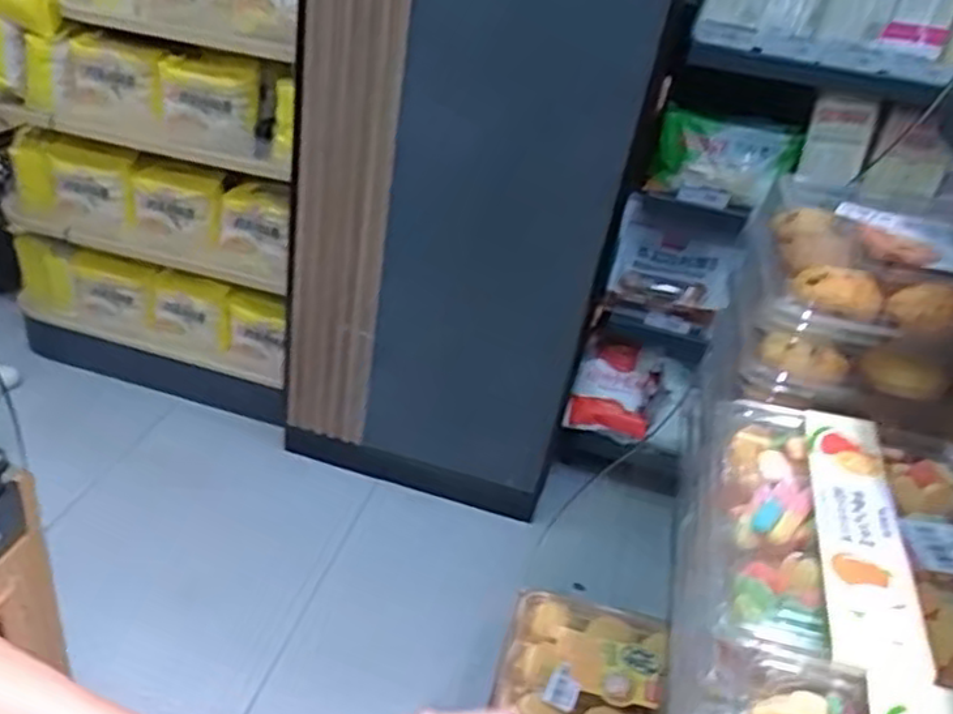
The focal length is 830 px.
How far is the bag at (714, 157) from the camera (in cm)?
162.7
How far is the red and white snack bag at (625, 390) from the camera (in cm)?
190.2
